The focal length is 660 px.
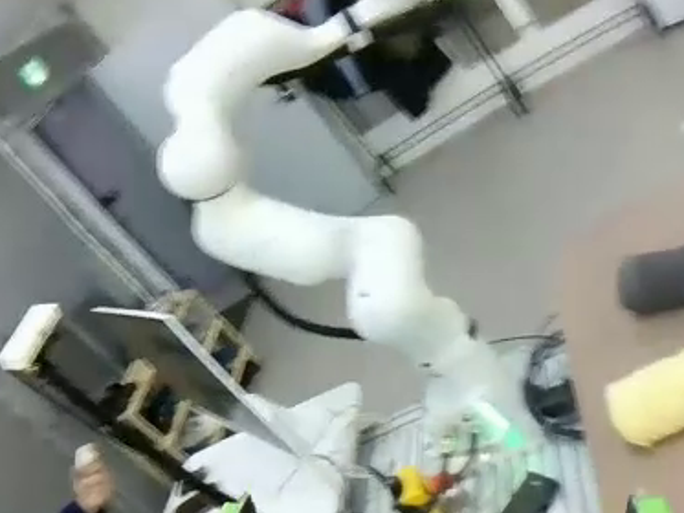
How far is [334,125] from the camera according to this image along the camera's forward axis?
452.7cm

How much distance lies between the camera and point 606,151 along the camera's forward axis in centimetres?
311.4

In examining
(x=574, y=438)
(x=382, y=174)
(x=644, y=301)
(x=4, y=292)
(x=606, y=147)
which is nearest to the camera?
(x=644, y=301)

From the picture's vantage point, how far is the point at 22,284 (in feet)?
8.951

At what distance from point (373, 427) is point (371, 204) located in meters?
3.482

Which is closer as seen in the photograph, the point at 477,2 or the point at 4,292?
the point at 4,292

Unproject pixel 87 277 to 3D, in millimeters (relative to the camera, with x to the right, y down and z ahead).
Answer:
(-1279, 79, 3184)

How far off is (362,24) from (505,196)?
264.7cm

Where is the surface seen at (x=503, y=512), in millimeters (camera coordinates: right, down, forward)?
(237, 381, 924)

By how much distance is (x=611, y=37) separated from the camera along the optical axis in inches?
160.62

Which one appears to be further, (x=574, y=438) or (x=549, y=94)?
(x=549, y=94)

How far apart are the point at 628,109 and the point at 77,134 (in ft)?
10.343

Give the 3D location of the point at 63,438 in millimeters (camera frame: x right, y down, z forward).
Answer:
(-1129, 689, 2438)

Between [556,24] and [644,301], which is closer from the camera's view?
[644,301]

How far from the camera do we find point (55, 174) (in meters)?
3.290

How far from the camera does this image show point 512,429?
1048mm

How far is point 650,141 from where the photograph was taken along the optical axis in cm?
292.4

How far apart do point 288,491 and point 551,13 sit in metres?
3.803

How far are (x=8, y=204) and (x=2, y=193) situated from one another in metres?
0.061

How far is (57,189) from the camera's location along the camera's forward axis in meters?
3.241

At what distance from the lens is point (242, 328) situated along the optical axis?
456.4 centimetres

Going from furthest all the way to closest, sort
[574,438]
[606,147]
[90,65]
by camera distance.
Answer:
[90,65], [606,147], [574,438]

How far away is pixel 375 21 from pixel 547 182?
2.537 m
